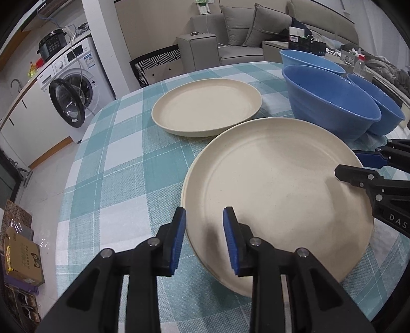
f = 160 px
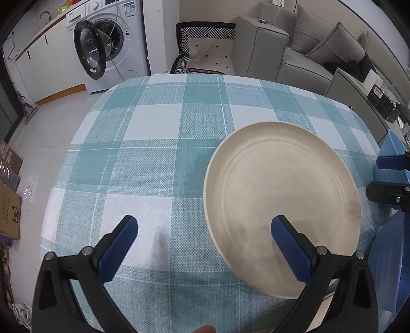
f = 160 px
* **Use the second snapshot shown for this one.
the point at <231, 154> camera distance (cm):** 17
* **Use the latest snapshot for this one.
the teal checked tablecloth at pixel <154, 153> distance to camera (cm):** 18
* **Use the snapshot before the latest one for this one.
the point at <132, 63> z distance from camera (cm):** 126
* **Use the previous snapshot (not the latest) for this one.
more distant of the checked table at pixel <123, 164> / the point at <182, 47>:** point at <182, 47>
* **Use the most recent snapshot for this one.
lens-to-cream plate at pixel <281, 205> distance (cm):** 15
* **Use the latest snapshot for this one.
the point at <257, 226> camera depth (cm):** 14
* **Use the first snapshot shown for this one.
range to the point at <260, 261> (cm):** 6
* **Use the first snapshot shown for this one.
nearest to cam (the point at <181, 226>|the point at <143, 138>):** point at <181, 226>
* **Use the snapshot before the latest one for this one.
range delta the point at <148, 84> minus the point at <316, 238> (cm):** 144
